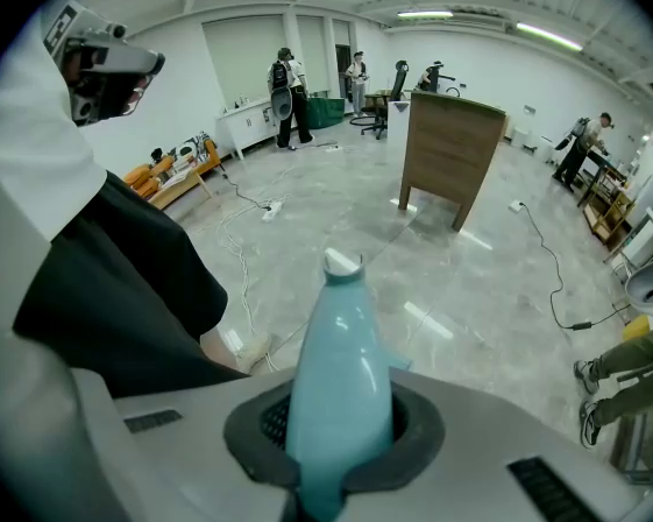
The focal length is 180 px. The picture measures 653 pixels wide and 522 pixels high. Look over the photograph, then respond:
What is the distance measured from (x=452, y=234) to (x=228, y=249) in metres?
1.539

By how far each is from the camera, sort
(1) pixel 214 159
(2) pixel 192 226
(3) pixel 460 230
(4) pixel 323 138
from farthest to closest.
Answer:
(4) pixel 323 138 > (1) pixel 214 159 > (2) pixel 192 226 > (3) pixel 460 230

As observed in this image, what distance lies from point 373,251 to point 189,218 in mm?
1947

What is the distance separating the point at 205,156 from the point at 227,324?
249.0cm

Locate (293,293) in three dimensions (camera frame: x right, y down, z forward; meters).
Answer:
(-0.171, 0.165, 0.897)

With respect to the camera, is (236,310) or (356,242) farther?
(356,242)

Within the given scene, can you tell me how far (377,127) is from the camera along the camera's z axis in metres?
2.360

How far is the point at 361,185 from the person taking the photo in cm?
145.7

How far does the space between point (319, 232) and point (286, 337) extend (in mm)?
678

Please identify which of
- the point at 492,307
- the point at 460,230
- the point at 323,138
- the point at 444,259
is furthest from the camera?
the point at 323,138

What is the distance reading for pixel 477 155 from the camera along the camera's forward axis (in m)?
0.621

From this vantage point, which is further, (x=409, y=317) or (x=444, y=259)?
(x=444, y=259)

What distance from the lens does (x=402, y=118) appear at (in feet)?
5.466

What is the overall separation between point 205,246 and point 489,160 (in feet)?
6.338

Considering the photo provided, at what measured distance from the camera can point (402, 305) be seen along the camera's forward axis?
0.757 metres

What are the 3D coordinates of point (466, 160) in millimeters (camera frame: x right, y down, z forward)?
(701, -533, 680)

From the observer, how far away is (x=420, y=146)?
0.798 metres

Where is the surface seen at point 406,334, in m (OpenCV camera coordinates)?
(0.345, 0.319, 0.672)

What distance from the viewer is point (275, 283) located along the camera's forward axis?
954mm

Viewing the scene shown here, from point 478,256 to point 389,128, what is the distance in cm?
197.7

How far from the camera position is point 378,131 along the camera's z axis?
8.173 feet

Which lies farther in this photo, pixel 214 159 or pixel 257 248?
pixel 214 159

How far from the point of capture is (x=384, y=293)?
0.815 metres
